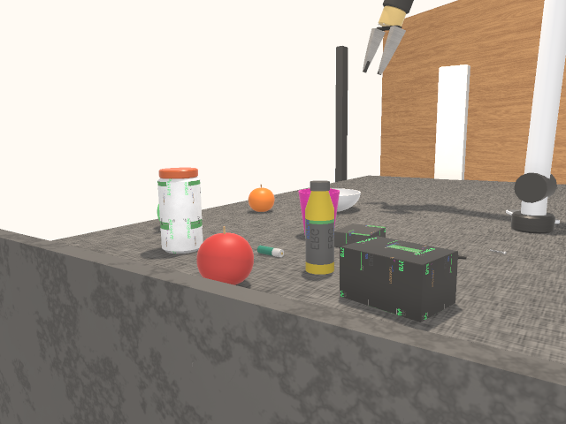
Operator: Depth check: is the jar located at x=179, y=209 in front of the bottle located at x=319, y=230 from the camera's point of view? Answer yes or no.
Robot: no
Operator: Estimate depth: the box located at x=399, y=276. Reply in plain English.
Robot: The depth of the box located at x=399, y=276 is 522 mm.
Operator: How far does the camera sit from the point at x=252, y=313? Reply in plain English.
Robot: Relative to the camera, the point at x=252, y=313 sits at a depth of 279 mm.
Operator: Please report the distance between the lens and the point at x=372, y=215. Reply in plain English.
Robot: Along the camera's viewing axis, the point at x=372, y=215 is 1147 mm out.
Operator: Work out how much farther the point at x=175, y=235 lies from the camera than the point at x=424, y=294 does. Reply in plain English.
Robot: Along the optical axis, the point at x=175, y=235 lies beyond the point at x=424, y=294 by 295 mm.
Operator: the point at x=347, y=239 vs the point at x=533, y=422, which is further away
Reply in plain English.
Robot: Comparing the point at x=533, y=422 and the point at x=347, y=239, the more distant object is the point at x=347, y=239.
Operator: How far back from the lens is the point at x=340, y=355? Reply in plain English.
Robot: Judging by eye, the point at x=340, y=355 is 246 mm from the camera.
